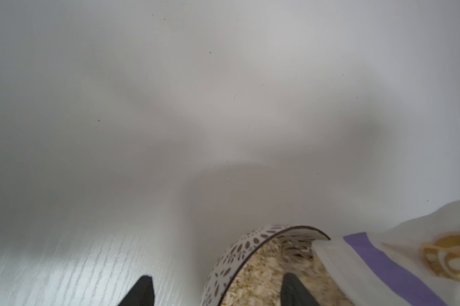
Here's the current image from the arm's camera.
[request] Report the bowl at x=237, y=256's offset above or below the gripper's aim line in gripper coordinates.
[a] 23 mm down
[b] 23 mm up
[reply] [a] 23 mm down
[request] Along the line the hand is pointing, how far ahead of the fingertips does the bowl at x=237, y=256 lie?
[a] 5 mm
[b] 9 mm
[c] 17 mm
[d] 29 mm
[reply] [d] 29 mm
